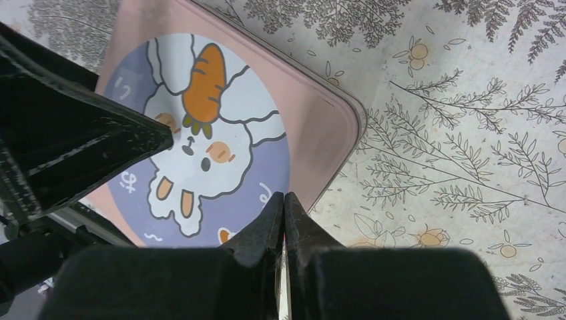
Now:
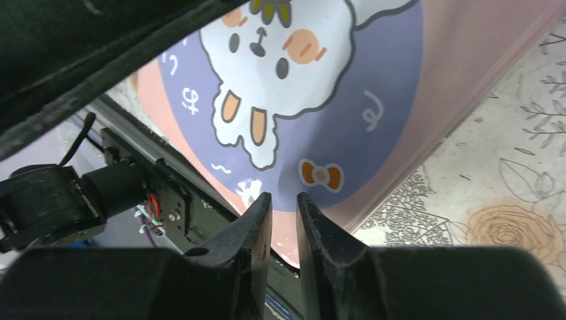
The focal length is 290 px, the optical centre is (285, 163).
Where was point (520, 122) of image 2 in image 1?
[360, 191]
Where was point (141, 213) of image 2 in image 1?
[48, 286]
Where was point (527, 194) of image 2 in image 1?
[370, 234]
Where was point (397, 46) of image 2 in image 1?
[276, 158]
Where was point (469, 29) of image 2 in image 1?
[311, 154]
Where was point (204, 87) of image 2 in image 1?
[142, 172]
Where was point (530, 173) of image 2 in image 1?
[370, 221]
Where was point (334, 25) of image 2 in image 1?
[239, 142]
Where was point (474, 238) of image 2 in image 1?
hidden
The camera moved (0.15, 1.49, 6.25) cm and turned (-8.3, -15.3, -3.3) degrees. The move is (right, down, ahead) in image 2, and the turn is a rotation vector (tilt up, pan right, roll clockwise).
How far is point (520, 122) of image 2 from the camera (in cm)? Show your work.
Same point in image 1: (360, 191)
Lens distortion: small
Without the rotation = (360, 191) rotated by (8.3, 15.3, 3.3) degrees = (450, 157)
Shift in x = 450 − 520 = -70 px
Pixels from centre = 450 − 285 = 165 px
Depth = (focal length × move right − pixels from centre × move ahead) / shift = (290 × 0.15 − 165 × 6.25) / (-70) = (43.5 − 1031.25) / (-70) = -987.75 / (-70) = 14.1 cm
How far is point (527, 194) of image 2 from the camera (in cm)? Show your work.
Same point in image 1: (370, 234)
Lens distortion: small
Without the rotation = (370, 234) rotated by (8.3, 15.3, 3.3) degrees = (456, 204)
Shift in x = 456 − 527 = -71 px
Pixels from centre = 456 − 285 = 171 px
Depth = (focal length × move right − pixels from centre × move ahead) / shift = (290 × 0.15 − 171 × 6.25) / (-71) = (43.5 − 1068.75) / (-71) = -1025.25 / (-71) = 14.4 cm
